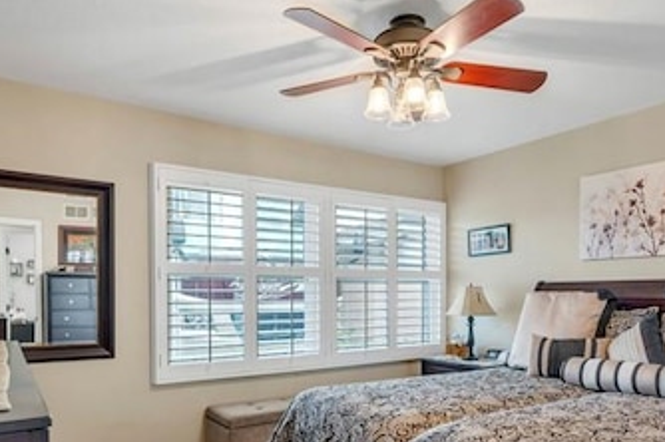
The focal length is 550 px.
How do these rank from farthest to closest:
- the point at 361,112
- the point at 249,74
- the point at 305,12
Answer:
the point at 361,112, the point at 249,74, the point at 305,12

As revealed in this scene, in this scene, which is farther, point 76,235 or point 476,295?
point 476,295

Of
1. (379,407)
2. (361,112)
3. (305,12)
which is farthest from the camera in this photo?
(361,112)

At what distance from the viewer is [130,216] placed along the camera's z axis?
138 inches

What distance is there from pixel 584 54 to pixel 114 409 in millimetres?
3275

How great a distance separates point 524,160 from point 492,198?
41 cm

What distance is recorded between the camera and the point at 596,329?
3205mm

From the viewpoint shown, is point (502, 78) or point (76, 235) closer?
point (502, 78)

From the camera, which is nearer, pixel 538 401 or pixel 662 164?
pixel 538 401

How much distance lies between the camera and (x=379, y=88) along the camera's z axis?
7.56 ft

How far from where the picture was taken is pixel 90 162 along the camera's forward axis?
344 centimetres

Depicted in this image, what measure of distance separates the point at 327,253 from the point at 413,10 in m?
2.24

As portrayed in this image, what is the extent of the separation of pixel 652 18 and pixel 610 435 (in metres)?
1.76

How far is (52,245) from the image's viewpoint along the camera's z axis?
10.7 feet

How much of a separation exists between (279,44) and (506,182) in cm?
244

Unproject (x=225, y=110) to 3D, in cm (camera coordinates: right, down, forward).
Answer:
(-67, -68, 368)

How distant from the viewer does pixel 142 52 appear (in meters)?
2.88

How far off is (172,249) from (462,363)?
2228mm

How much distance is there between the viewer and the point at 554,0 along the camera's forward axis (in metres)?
2.32

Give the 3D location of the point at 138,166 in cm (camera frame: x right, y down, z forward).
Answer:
(-121, -32, 359)

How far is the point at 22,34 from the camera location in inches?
106

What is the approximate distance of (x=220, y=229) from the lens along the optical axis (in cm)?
382

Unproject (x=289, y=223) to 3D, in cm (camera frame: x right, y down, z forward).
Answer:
(-31, 4, 414)
